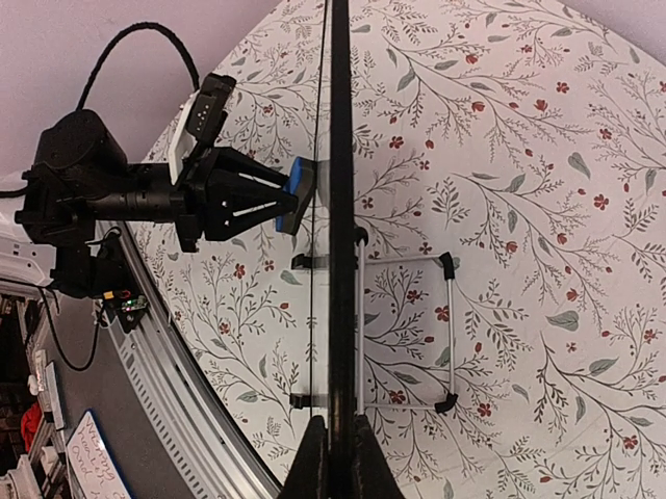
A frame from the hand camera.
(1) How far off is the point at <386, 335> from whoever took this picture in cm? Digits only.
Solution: 35.0
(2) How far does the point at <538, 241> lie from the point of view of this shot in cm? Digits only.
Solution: 30.7
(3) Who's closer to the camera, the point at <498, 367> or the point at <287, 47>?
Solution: point at <498, 367>
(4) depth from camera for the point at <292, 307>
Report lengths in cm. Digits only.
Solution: 39.9
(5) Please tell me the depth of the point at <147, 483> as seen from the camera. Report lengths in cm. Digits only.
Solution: 43.8
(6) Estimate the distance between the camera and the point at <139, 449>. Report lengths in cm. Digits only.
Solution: 45.6
